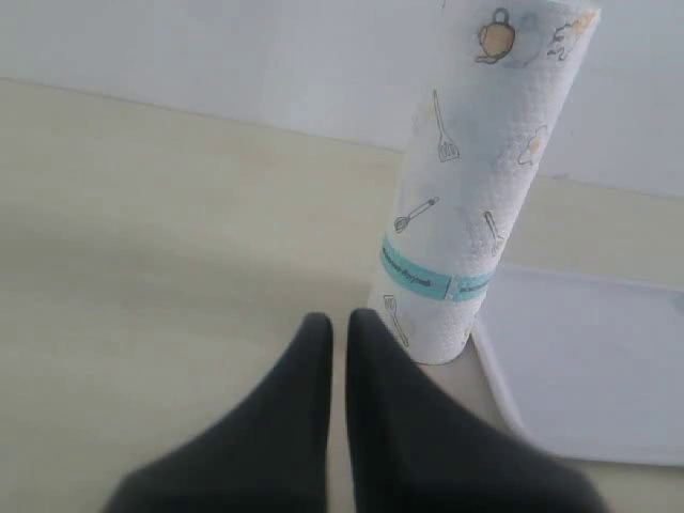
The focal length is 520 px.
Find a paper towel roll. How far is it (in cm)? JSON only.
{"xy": [507, 58], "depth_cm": 26.3}
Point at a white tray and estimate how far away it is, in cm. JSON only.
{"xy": [580, 353], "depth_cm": 41.3}
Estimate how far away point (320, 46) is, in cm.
62.6
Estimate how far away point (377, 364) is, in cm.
9.0
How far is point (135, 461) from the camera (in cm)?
27.8
